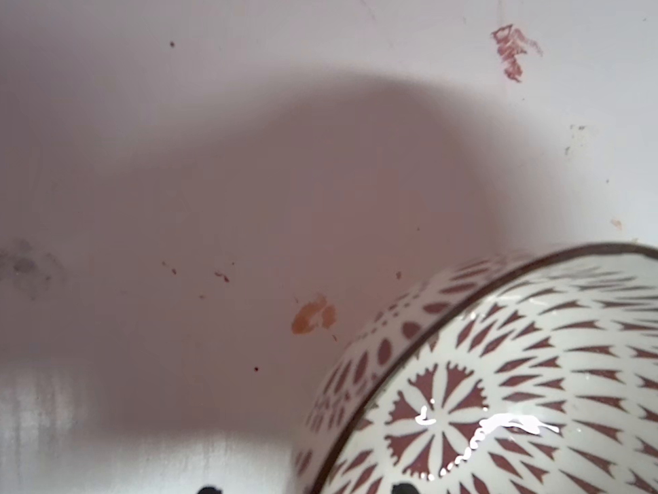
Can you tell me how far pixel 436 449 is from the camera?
13.5 cm

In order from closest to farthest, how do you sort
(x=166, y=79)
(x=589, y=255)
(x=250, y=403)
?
(x=589, y=255), (x=166, y=79), (x=250, y=403)

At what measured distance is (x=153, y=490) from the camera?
0.121 m

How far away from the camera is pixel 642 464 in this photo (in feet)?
0.408

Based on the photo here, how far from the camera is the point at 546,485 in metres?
0.137

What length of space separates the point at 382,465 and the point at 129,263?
8.5cm

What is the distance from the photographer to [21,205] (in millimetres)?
99

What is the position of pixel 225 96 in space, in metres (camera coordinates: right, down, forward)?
(-0.026, -0.034, 0.111)

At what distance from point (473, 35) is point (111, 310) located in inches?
4.70

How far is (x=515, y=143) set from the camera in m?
0.143

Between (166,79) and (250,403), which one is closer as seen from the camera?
(166,79)

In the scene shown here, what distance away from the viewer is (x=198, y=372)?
0.393 ft

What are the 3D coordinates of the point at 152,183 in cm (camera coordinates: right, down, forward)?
(-4.3, -1.4, 10.8)

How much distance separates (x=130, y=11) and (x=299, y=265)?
0.070 meters

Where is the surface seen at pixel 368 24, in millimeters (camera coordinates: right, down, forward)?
(10, -54, 120)

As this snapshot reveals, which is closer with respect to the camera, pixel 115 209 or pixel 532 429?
pixel 115 209

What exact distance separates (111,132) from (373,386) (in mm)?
79

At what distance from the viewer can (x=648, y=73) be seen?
0.157 m

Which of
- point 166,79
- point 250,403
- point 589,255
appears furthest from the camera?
point 250,403

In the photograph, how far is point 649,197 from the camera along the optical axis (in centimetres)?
16.6

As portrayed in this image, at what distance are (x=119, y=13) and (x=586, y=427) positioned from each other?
15.6 centimetres

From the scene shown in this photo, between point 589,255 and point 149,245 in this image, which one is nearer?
point 589,255
